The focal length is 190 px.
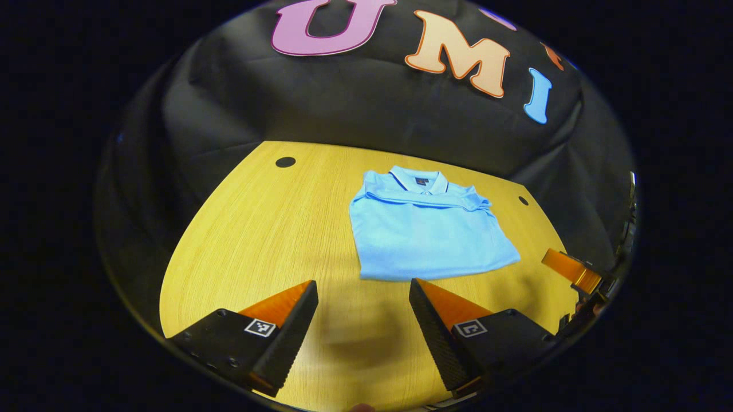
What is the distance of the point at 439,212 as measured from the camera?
37.4cm

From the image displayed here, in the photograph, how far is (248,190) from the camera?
337 millimetres

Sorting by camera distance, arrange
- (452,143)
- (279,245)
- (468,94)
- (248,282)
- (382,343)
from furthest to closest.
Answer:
(452,143) → (468,94) → (279,245) → (248,282) → (382,343)

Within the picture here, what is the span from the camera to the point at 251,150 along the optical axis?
0.487m

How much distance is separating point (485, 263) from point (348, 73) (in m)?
0.585

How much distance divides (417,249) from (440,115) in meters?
0.421

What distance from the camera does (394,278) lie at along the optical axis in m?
0.254

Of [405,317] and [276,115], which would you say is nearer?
[405,317]

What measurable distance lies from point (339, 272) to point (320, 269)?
0.028 meters

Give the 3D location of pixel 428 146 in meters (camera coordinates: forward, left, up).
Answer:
(0.508, -0.190, 0.224)

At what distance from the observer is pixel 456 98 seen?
14.78 inches

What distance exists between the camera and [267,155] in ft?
1.435

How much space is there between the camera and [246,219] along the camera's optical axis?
28.6 cm

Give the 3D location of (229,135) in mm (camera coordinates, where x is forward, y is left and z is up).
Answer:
(415, 435, 269)

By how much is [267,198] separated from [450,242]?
1.227ft

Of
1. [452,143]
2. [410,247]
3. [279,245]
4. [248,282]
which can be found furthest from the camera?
[452,143]

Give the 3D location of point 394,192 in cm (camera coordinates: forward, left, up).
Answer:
(39.4, -6.2, 4.4)

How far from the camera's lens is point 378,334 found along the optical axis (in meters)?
0.190

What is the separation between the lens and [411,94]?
1.259ft

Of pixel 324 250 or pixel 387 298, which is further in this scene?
pixel 324 250

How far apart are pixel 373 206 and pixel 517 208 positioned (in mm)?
501

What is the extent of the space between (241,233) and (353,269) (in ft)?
0.673

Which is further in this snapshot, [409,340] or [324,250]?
[324,250]
